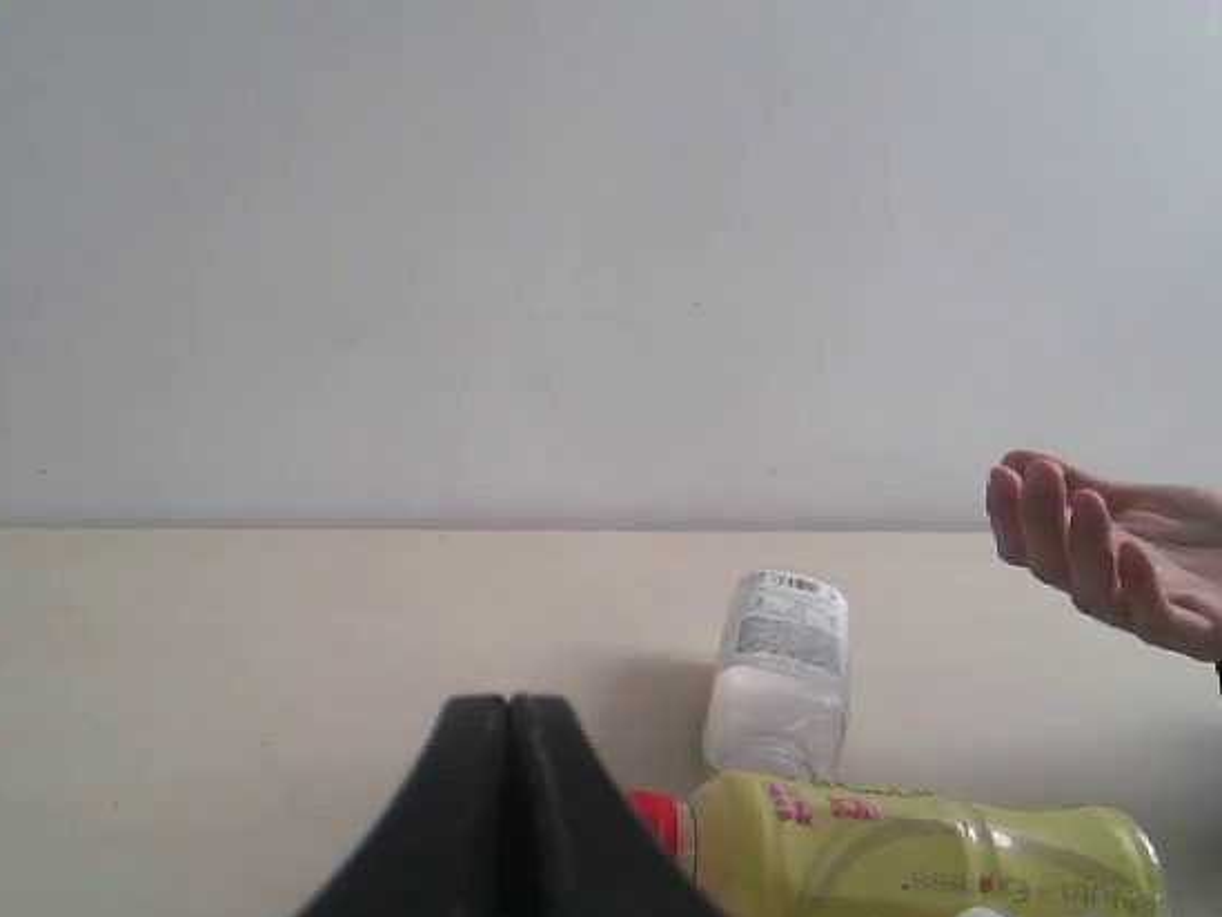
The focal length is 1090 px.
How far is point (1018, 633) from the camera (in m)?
0.708
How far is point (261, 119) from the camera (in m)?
0.612
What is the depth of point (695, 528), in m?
0.814
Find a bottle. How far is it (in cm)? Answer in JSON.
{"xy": [780, 684], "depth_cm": 49.1}
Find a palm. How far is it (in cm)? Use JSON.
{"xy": [1129, 550], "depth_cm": 43.2}
